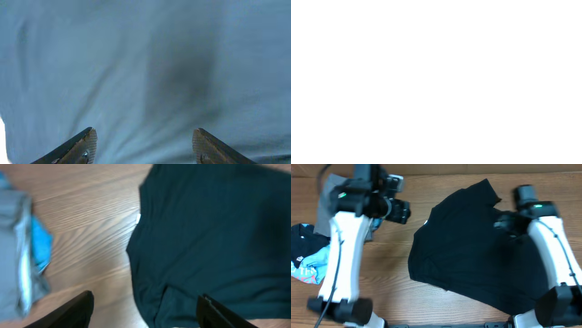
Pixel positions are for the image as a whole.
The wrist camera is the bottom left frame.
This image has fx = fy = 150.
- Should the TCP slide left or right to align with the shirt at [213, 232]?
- The shirt at [213, 232]? right.
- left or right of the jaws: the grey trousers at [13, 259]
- Easy: left.
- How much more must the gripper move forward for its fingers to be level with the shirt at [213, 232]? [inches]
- Roughly 12.4 in ahead of the tips.
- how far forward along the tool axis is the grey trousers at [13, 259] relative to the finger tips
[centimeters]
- 15.6 cm more.
